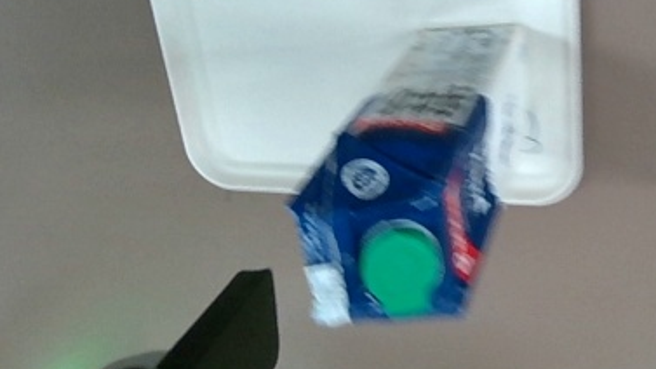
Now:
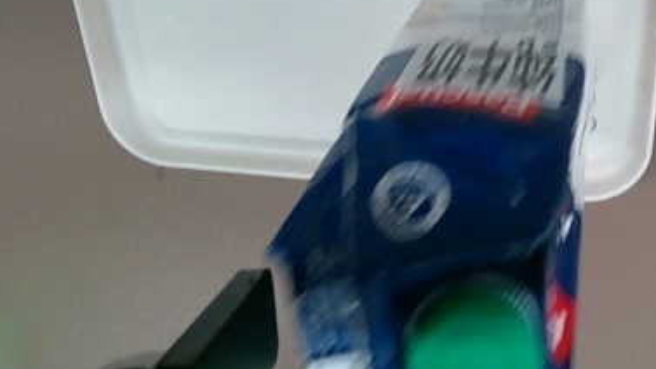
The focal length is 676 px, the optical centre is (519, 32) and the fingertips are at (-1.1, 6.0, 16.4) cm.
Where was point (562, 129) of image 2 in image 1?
[458, 140]
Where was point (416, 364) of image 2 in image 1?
[365, 268]
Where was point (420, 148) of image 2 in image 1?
[373, 150]
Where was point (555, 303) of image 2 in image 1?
[459, 247]
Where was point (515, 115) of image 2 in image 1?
[435, 131]
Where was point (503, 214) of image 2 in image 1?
[417, 185]
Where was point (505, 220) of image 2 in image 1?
[416, 190]
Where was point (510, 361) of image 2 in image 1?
[419, 267]
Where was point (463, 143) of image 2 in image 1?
[398, 149]
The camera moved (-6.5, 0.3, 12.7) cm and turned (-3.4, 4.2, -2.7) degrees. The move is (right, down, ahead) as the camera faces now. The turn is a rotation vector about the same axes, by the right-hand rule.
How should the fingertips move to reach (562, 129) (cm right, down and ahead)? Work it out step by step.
Match in image 1: (458, 140)
Lens distortion: small
Without the rotation = (458, 140) rotated by (3.4, -4.2, 2.7) degrees = (404, 96)
Disparity in x = 404 - 562 = -158 px
Pixels from centre = 404 - 519 = -115 px
Depth = (focal length · move right - pixels from centre · move ahead) / disparity = (676 · (-6.5) - (-115) · 12.7) / (-158) = (-4394 - (-1460.5)) / (-158) = -2933.5 / (-158) = 18.6 cm
Right of the camera = (x - centre x) · depth / focal length = (562 - 519) · 18.6 / 676 = 1.2 cm
Down from the camera = (y - centre y) · depth / focal length = (129 - 32) · 18.6 / 676 = 2.7 cm
Offset = (right, down, depth) - fingertips = (1.2, 2.7, 18.6) - (-1.1, 6.0, 16.4) = (2.3, -3.3, 2.2) cm
Between the fingers? no
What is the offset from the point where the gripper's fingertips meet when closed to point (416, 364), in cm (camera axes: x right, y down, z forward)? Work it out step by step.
Match in image 1: (365, 268)
Lens distortion: small
Without the rotation = (365, 268) rotated by (3.4, -4.2, 2.7) degrees = (305, 219)
Disparity in y = 219 - 364 = -145 px
Pixels from centre = 219 - 32 = 187 px
Depth = (focal length · move down - pixels from centre · move ahead) / disparity = (676 · 0.3 - 187 · 12.7) / (-145) = (202.8 - 2374.9) / (-145) = -2172.1 / (-145) = 15.0 cm
Right of the camera = (x - centre x) · depth / focal length = (416 - 519) · 15.0 / 676 = -2.3 cm
Down from the camera = (y - centre y) · depth / focal length = (364 - 32) · 15.0 / 676 = 7.4 cm
Offset = (right, down, depth) - fingertips = (-2.3, 7.4, 15.0) - (-1.1, 6.0, 16.4) = (-1.2, 1.4, -1.4) cm
Between the fingers? maybe
